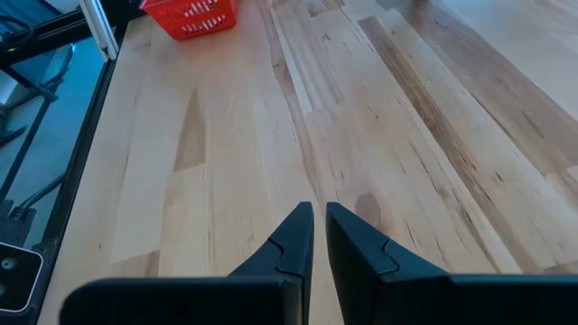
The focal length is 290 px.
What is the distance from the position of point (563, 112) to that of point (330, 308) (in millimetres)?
210

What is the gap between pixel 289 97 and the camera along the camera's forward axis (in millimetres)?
283

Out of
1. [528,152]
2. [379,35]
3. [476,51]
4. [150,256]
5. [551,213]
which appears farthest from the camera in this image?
[379,35]

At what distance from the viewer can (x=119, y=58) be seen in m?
0.418

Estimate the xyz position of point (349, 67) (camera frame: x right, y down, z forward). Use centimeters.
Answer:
(5.4, -9.4, 28.7)

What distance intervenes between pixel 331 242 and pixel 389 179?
0.132 meters

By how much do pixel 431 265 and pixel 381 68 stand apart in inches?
9.68

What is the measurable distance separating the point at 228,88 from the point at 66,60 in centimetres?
279.2

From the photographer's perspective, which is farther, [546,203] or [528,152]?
[528,152]

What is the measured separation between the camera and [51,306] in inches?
8.61

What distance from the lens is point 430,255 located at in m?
0.175

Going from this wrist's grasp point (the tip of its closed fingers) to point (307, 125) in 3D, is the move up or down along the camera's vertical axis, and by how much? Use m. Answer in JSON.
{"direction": "up", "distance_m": 0.053}

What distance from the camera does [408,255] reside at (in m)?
0.066

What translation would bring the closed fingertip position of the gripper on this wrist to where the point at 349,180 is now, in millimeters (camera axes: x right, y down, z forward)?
(31, -7, 108)

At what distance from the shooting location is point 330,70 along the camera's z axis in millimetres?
291

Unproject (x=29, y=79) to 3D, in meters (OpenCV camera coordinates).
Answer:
(-2.033, -0.645, 2.231)

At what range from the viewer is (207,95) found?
31.7 cm

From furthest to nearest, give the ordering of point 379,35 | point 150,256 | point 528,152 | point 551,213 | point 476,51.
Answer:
point 379,35 > point 476,51 > point 150,256 > point 528,152 > point 551,213

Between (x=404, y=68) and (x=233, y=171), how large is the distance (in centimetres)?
17.9

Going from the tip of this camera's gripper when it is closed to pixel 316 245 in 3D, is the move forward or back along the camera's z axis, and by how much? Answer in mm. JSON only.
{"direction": "forward", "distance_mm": 87}

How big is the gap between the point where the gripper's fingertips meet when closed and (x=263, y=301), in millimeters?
74

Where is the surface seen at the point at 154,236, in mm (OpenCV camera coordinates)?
(-110, 57, 232)

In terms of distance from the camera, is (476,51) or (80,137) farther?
(80,137)

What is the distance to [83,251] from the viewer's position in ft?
0.789

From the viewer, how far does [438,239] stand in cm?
17.9

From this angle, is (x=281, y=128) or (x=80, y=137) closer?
(x=281, y=128)

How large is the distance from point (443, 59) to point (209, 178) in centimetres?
23.2
